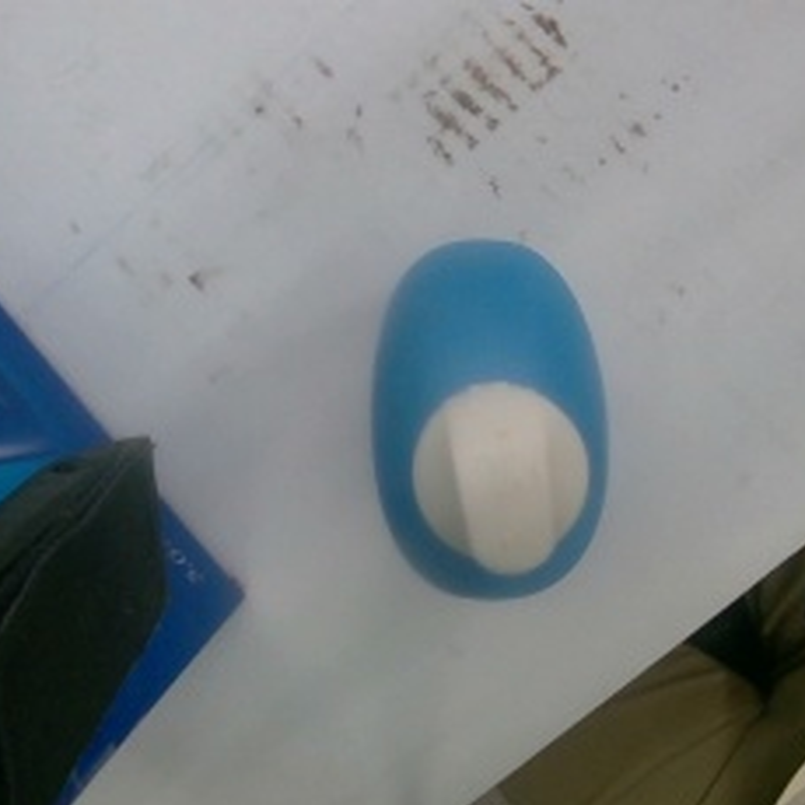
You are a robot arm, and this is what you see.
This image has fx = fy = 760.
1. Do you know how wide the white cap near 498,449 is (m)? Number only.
0.032
